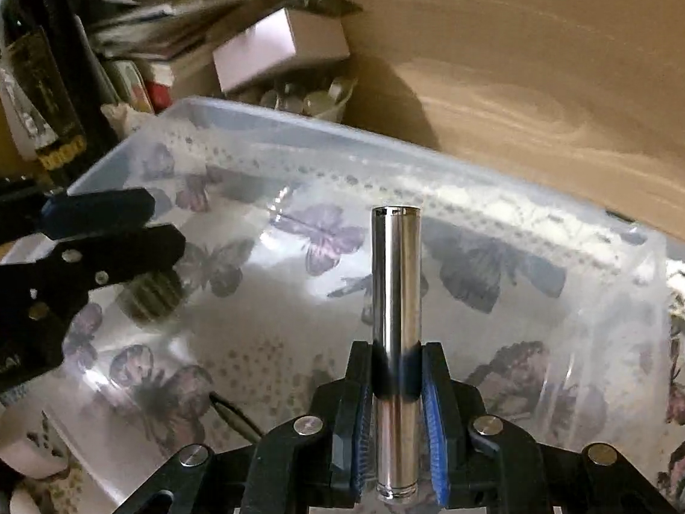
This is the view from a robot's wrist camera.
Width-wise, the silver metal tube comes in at 1.5 cm.
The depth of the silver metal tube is 11.2 cm.
